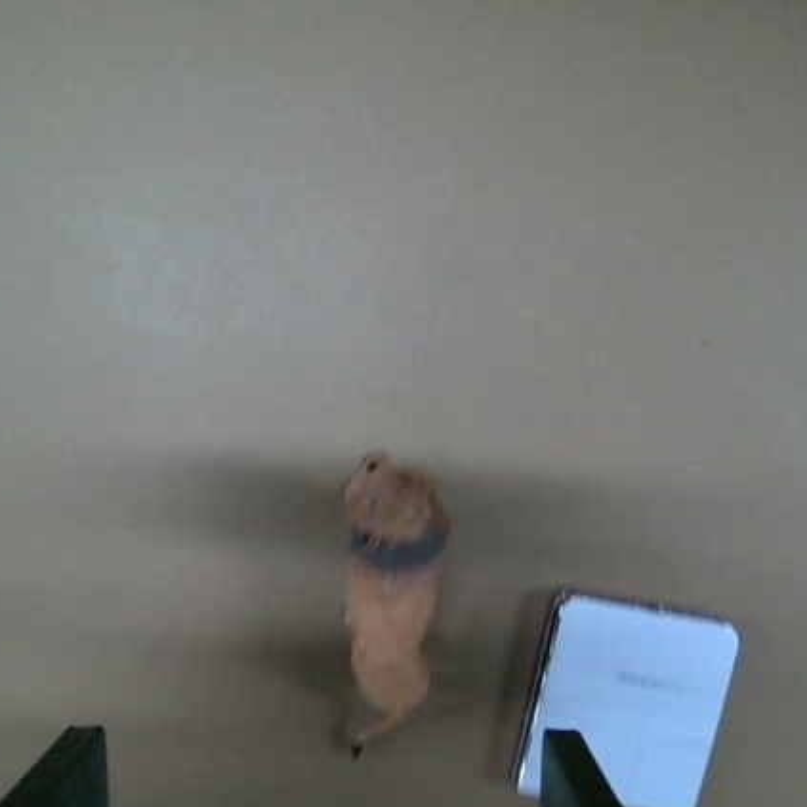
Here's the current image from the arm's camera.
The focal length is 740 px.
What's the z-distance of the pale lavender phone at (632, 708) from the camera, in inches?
Roughly 11.8 inches.

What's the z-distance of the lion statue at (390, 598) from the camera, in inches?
Roughly 9.3 inches.

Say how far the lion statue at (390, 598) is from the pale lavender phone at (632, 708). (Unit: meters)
Roughly 0.131 meters.

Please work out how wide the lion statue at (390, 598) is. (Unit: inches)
Roughly 1.2 inches.

